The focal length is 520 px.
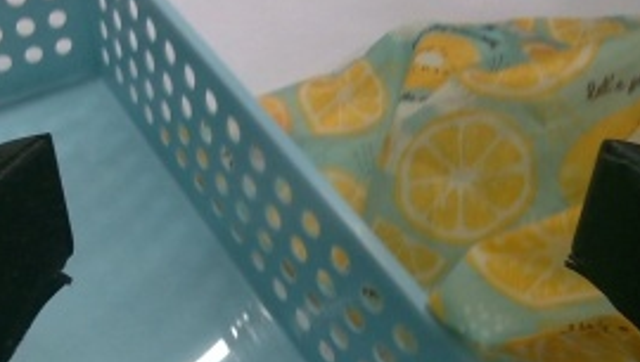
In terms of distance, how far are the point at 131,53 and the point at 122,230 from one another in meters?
0.079

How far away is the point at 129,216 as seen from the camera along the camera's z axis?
22.6 centimetres

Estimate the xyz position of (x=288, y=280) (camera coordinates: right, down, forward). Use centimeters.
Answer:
(-1.2, 3.7, 19.1)

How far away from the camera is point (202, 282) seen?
0.215 meters

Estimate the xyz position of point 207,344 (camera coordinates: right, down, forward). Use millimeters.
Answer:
(-45, 65, 200)

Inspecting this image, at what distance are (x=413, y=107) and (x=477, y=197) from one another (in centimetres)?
4.6

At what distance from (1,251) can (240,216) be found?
13.6 cm

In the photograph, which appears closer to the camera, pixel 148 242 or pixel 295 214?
pixel 295 214

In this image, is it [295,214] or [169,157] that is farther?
[169,157]

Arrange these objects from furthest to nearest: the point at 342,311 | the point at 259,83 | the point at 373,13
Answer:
the point at 373,13 → the point at 259,83 → the point at 342,311

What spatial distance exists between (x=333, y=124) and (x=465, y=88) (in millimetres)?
76

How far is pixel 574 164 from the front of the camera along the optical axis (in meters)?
0.190

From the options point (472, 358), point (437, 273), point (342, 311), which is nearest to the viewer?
point (472, 358)

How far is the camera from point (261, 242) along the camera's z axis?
0.196m

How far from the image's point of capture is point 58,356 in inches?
7.27

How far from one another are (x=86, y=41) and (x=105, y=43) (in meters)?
0.017

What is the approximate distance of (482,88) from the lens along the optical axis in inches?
7.76

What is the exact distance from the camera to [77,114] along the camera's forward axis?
9.95 inches

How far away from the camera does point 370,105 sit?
265mm

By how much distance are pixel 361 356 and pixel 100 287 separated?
110 mm

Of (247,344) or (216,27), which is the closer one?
(247,344)

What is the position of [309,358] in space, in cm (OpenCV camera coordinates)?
(-0.4, 7.0, 20.1)

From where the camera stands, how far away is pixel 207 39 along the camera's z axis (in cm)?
30.4
